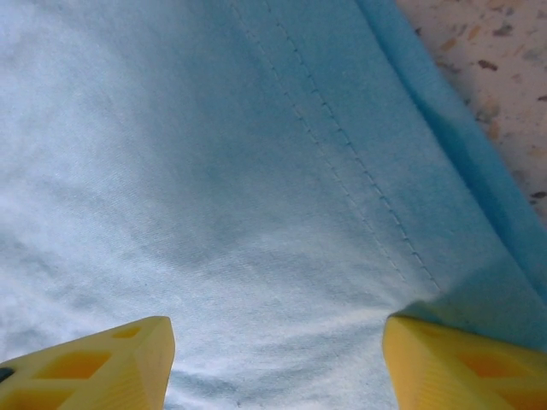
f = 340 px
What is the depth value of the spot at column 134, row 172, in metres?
0.111

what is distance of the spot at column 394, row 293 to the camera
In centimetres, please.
8.5

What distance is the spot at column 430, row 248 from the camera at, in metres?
0.077

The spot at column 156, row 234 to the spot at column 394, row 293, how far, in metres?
0.079

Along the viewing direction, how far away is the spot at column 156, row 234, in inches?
4.6

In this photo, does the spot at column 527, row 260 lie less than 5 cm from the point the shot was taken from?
No.

